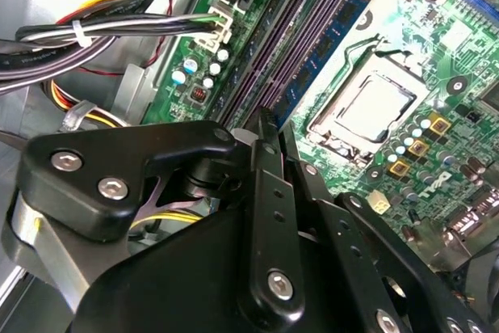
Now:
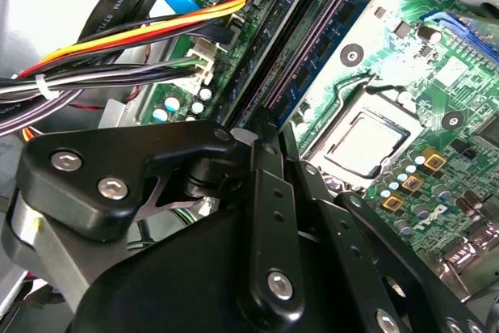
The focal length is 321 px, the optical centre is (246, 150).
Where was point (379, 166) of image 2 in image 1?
[386, 131]
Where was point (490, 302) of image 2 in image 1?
[493, 259]
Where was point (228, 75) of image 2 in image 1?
[243, 39]
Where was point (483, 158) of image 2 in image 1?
[486, 123]
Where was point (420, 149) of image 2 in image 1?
[425, 114]
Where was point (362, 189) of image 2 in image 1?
[369, 154]
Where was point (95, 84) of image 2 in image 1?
[126, 31]
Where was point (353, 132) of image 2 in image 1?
[362, 96]
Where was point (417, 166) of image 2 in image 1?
[423, 130]
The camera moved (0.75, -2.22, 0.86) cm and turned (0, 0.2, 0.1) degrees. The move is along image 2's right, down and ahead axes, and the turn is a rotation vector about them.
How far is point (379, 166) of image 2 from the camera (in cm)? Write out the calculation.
Match in image 1: (386, 131)
Lens distortion: small
Corrected for the turn = (386, 131) rotated by (0, -0.2, -0.1) degrees = (385, 131)
Parallax in y = 131 - 166 = -35 px
Pixels from centre = 131 - 150 = -19 px
Depth = (focal length * move down - pixels from centre * move ahead) / parallax = (321 * (-2.22) - (-19) * 0.86) / (-35) = (-712.62 - (-16.34)) / (-35) = -696.28 / (-35) = 19.9 cm
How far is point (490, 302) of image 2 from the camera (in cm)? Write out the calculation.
Match in image 1: (493, 259)
Lens distortion: small
Corrected for the turn = (493, 259) rotated by (0, -0.2, -0.1) degrees = (491, 258)
Parallax in y = 258 - 302 = -44 px
Pixels from centre = 258 - 150 = 108 px
Depth = (focal length * move down - pixels from centre * move ahead) / parallax = (321 * (-2.22) - 108 * 0.86) / (-44) = (-712.62 - 92.88) / (-44) = -805.5 / (-44) = 18.3 cm
